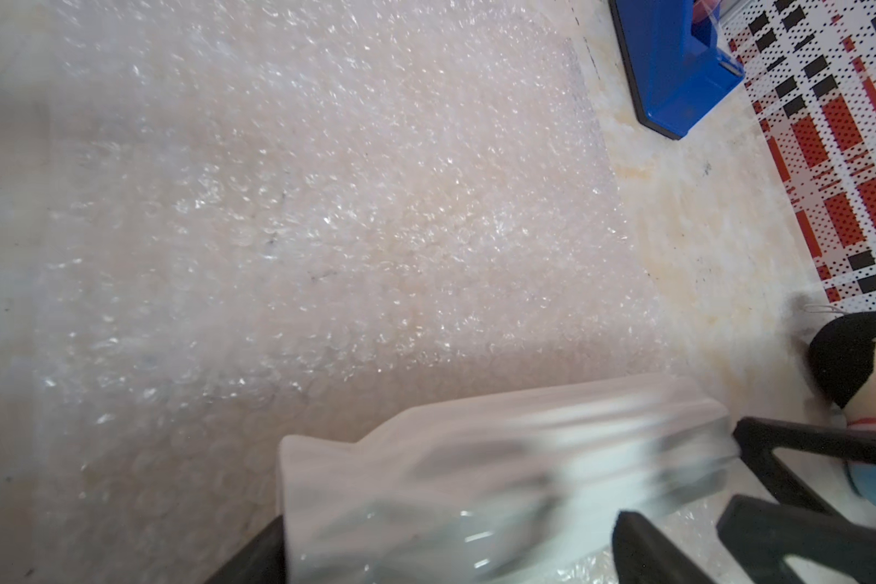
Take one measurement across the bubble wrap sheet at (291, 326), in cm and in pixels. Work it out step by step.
Real size ≈ 31.0 cm
Endpoints: (37, 326), (658, 326)
Size in the image = 658 - 37 = 621 px
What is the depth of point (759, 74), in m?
0.57
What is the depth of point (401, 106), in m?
0.20
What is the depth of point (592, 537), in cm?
12.8
